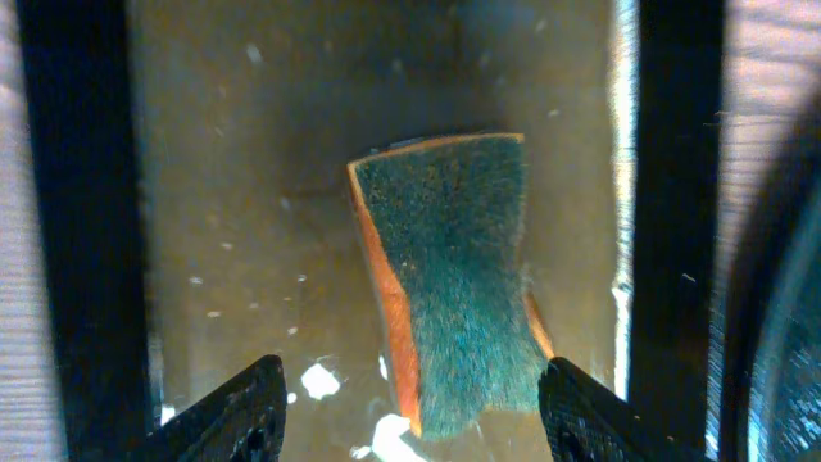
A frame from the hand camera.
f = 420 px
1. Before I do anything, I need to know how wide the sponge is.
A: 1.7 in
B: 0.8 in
A
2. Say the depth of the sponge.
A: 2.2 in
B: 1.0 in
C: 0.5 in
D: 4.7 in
D
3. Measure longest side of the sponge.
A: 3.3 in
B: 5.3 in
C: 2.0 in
A
